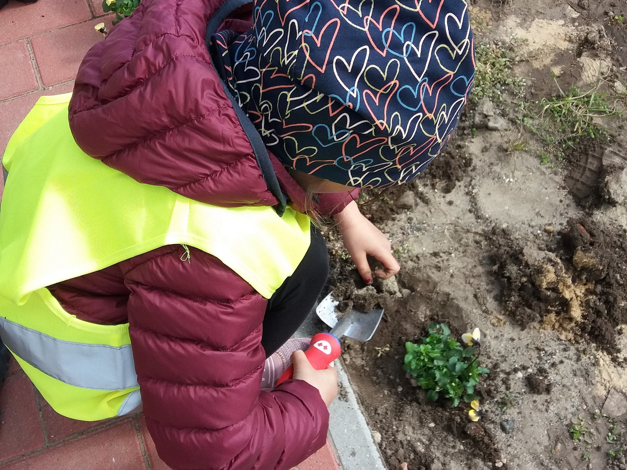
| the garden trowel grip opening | 7 centimeters |
